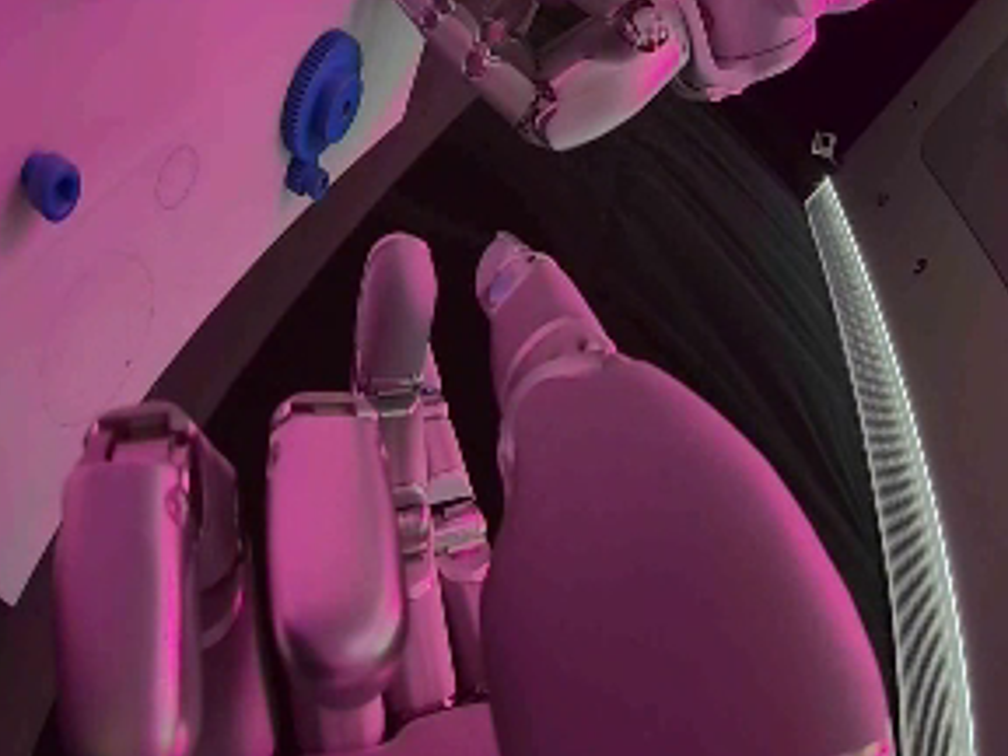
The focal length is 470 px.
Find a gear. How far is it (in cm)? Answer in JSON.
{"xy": [323, 110], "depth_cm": 21.6}
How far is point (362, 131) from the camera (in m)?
0.320
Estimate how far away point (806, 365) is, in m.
1.565
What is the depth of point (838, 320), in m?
2.014
